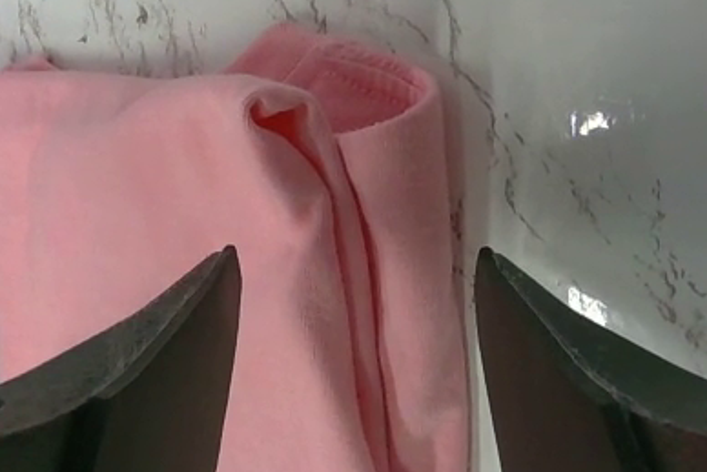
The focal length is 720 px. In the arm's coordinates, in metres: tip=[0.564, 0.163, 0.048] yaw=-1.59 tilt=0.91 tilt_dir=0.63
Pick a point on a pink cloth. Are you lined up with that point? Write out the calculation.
Pink cloth: at (106, 183)
Where the gripper would land if it went straight down: (385, 258)
Offset right in the image ≈ -0.102 m
Offset up in the image ≈ 0.006 m
Image right, in the arm's axes = (cos(yaw), sin(yaw)) = (cos(-1.59), sin(-1.59)) = (-0.019, -1.000)
Image up, in the arm's axes = (-sin(yaw), cos(yaw)) = (1.000, -0.019)
Move = offset right * image right + offset up * image up = -0.102 * (-0.019, -1.000) + 0.006 * (1.000, -0.019) = (0.008, 0.102) m
Target = tip + move = (0.564, 0.163) + (0.008, 0.102) = (0.572, 0.265) m
Distance to move = sqrt(0.008^2 + 0.102^2) = 0.102 m
Lined up (within 0.02 m)? 0.102 >= 0.02, so no
